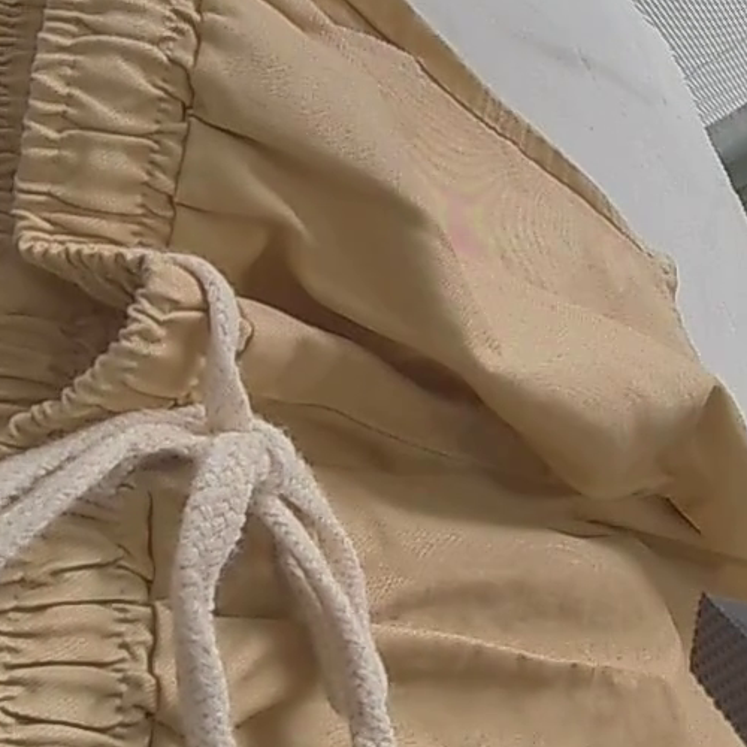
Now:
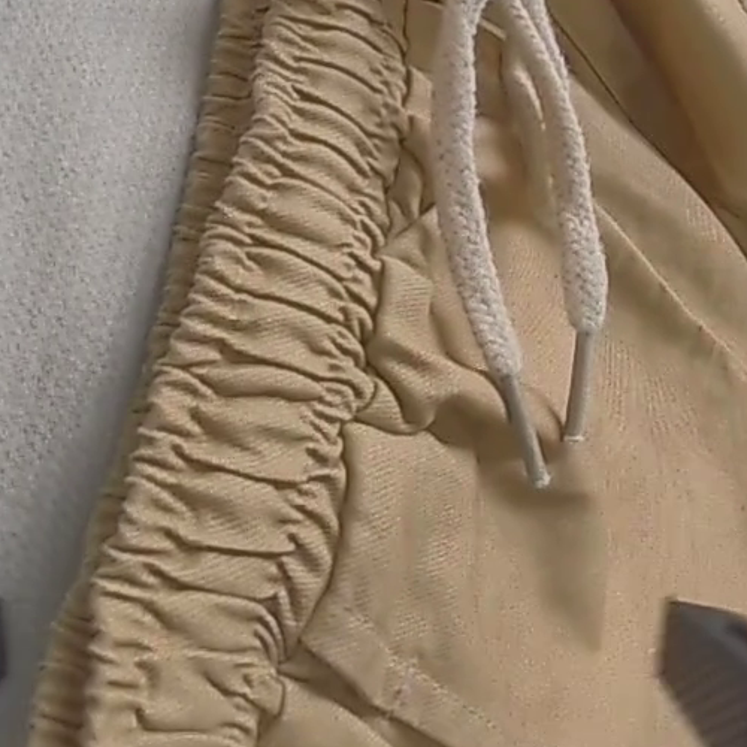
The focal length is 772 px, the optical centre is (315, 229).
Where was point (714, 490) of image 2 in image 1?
out of view
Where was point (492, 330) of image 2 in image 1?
out of view
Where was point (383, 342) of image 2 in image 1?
out of view
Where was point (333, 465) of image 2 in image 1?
out of view
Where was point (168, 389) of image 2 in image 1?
out of view
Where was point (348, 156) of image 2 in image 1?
out of view
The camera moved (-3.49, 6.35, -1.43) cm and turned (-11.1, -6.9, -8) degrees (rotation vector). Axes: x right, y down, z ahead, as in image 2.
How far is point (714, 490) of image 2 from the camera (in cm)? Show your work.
In image 1: out of view, so can't triangulate
Depth ≈ 23.5 cm
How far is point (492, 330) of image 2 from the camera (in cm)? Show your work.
In image 1: out of view, so can't triangulate
Depth ≈ 12.6 cm
